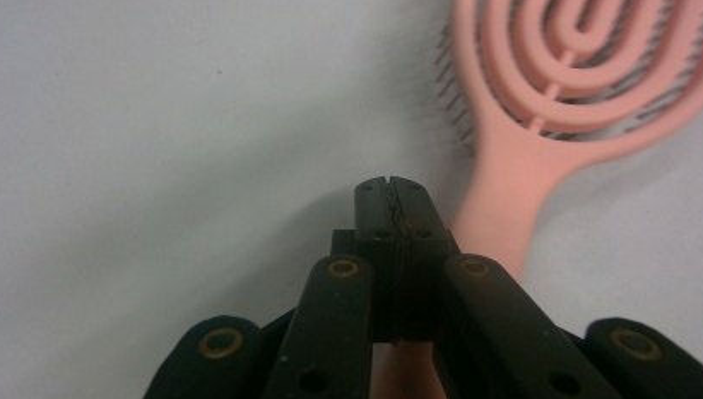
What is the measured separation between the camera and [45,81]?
0.14 metres

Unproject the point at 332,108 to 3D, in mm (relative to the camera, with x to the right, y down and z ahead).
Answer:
(-7, -32, 131)

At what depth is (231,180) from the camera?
12.7 centimetres

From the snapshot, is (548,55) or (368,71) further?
(368,71)

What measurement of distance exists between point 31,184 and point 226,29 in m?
0.09

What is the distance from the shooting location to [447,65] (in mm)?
132

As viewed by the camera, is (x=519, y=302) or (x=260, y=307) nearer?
(x=519, y=302)

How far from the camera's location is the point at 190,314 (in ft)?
0.39

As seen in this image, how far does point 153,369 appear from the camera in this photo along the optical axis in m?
0.12

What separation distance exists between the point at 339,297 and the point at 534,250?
3.11 inches

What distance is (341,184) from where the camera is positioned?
0.12 m

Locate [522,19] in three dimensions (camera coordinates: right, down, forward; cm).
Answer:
(4.7, -4.9, 10.0)

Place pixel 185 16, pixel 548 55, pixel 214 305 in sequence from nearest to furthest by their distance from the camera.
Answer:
pixel 548 55 < pixel 214 305 < pixel 185 16

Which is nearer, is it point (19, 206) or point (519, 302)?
point (519, 302)

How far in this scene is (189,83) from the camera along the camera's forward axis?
5.39 inches

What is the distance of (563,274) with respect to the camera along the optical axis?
114mm

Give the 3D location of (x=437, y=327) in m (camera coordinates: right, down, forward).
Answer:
(0.018, 0.027, 0.077)

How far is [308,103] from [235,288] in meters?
0.07

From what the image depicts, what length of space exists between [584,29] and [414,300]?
0.09 m

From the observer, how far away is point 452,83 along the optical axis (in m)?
0.13

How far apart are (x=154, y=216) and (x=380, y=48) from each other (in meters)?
0.10

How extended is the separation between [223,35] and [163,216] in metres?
0.07

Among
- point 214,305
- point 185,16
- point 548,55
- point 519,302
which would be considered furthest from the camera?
point 185,16
